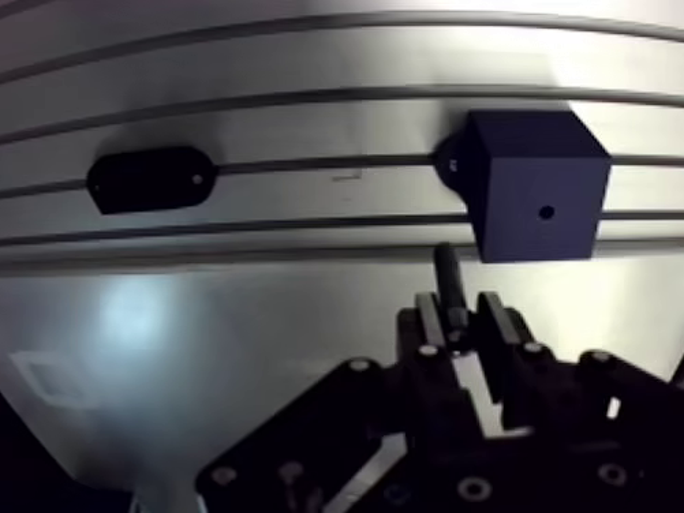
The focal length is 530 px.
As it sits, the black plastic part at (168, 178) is 2.0cm tall.
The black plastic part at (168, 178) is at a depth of 34.9cm.
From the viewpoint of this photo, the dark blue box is 28.7cm away.
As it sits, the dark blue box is 6.9cm tall.
